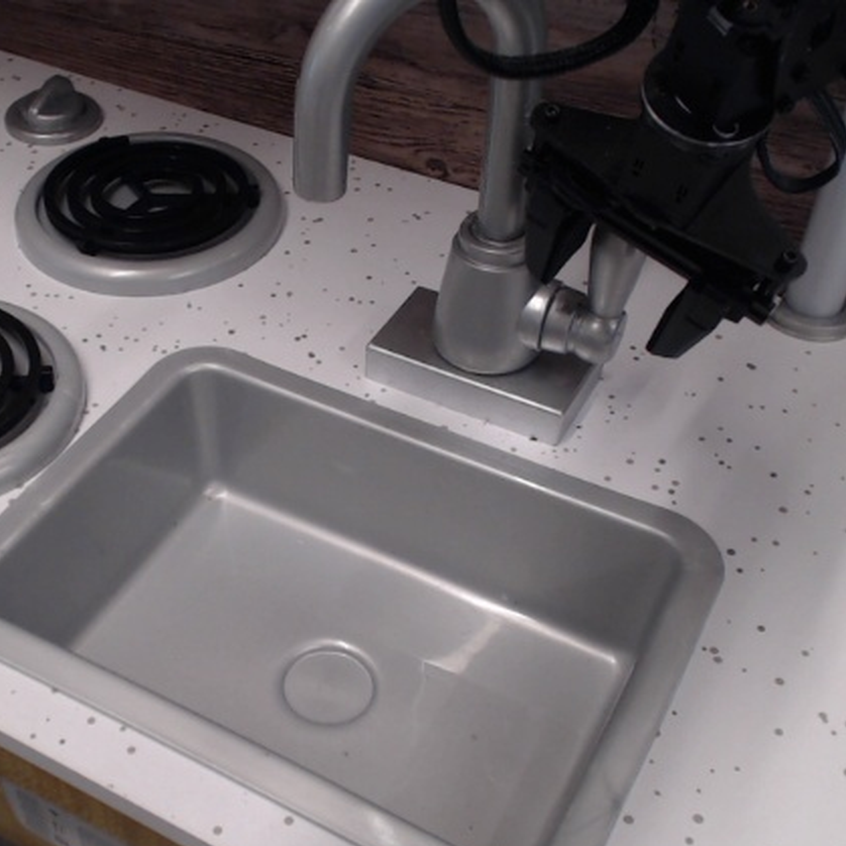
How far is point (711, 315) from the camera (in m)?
0.412
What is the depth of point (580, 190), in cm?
42.2
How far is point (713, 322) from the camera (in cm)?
41.5
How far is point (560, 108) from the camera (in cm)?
41.4
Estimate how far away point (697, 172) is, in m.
0.373
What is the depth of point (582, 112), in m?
0.413
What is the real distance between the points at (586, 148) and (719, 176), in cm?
4.5
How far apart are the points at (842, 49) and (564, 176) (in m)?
0.104
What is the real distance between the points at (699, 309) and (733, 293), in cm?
1.4
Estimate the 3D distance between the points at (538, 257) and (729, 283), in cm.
7.4
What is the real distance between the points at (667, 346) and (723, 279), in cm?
4.1
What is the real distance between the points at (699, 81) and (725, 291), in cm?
8.0
